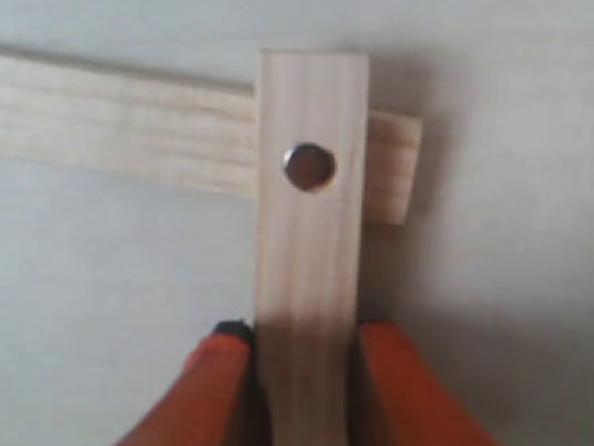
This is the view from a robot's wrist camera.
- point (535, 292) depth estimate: 12 centimeters
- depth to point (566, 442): 13 centimeters
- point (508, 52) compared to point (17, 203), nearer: point (508, 52)
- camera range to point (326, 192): 10 centimeters
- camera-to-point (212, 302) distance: 13 centimeters
